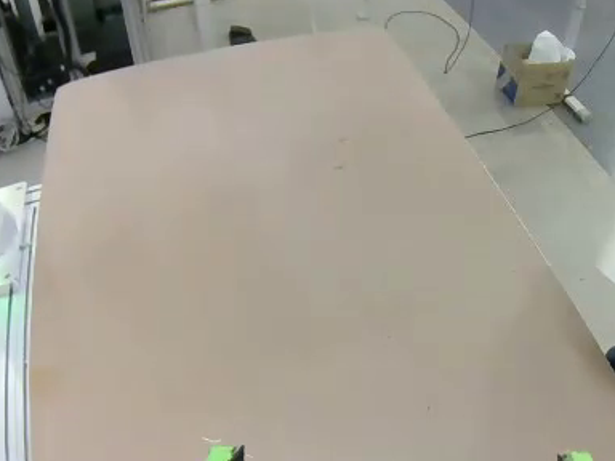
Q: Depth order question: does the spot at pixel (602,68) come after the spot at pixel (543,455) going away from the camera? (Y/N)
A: Y
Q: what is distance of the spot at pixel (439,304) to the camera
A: Maybe 60.2 centimetres.
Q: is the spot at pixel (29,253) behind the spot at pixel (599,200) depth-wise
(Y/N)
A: N
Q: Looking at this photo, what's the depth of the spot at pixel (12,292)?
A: Looks like 81.7 centimetres.
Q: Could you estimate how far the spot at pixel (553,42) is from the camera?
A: The spot at pixel (553,42) sits about 230.6 centimetres away.
